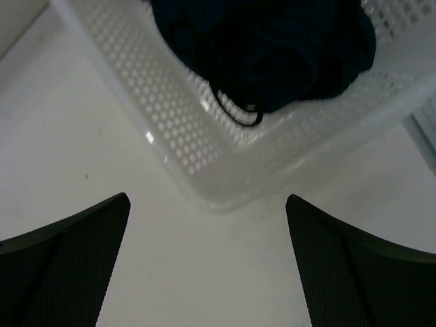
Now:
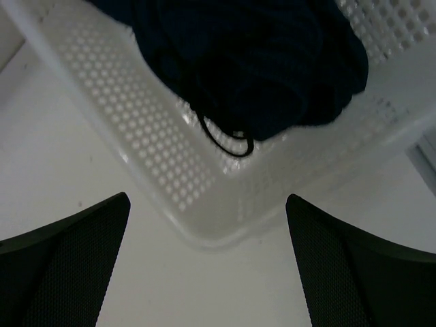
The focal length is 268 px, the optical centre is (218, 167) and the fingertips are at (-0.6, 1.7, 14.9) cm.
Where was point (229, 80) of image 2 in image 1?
[241, 50]
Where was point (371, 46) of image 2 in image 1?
[379, 25]
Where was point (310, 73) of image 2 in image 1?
[320, 44]
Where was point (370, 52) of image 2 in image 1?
[377, 31]
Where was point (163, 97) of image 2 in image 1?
[175, 71]
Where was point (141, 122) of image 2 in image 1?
[154, 90]
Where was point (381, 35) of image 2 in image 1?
[389, 12]
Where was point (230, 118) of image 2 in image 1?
[241, 88]
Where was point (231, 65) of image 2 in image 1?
[244, 36]
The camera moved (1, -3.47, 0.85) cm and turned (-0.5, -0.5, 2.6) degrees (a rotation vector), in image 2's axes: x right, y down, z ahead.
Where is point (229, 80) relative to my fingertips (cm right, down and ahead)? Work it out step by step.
Match in image 1: (241, 50)
Lens distortion: small
Corrected for the turn = (241, 50) rotated by (0.5, 0.5, -2.6) degrees = (238, 46)
Shift in y = 46 - 80 = -34 px
Pixels from centre = 46 - 167 = -121 px
Depth = (focal length * move down - pixels from centre * move ahead) / shift = (268 * (-3.47) - (-121) * 0.85) / (-34) = (-929.96 - (-102.85)) / (-34) = -827.11 / (-34) = 24.3 cm
Right of the camera = (x - centre x) * depth / focal length = (229 - 218) * 24.3 / 268 = 1.0 cm
Down from the camera = (y - centre y) * depth / focal length = (80 - 167) * 24.3 / 268 = -7.9 cm
Offset = (right, down, depth) - fingertips = (1.0, -7.9, 24.3) - (-0.6, 1.7, 14.9) = (1.6, -9.6, 9.4) cm
Between the fingers? no
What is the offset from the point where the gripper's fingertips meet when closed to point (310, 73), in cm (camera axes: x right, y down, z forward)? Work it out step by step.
Match in image 1: (320, 44)
Lens distortion: small
Corrected for the turn = (320, 44) rotated by (0.5, 0.5, -2.6) degrees = (317, 36)
Shift in y = 36 - 73 = -37 px
Pixels from centre = 36 - 167 = -131 px
Depth = (focal length * move down - pixels from centre * move ahead) / shift = (268 * (-3.47) - (-131) * 0.85) / (-37) = (-929.96 - (-111.35)) / (-37) = -818.61 / (-37) = 22.1 cm
Right of the camera = (x - centre x) * depth / focal length = (310 - 218) * 22.1 / 268 = 7.6 cm
Down from the camera = (y - centre y) * depth / focal length = (73 - 167) * 22.1 / 268 = -7.8 cm
Offset = (right, down, depth) - fingertips = (7.6, -7.8, 22.1) - (-0.6, 1.7, 14.9) = (8.2, -9.5, 7.2) cm
Between the fingers? no
